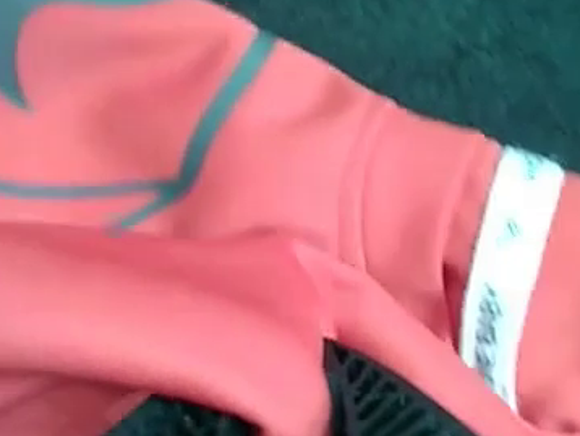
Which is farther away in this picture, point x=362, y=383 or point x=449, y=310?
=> point x=449, y=310
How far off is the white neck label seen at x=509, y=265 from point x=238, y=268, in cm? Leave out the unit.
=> 5.2
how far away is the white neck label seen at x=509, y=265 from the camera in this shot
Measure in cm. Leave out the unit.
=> 13.8
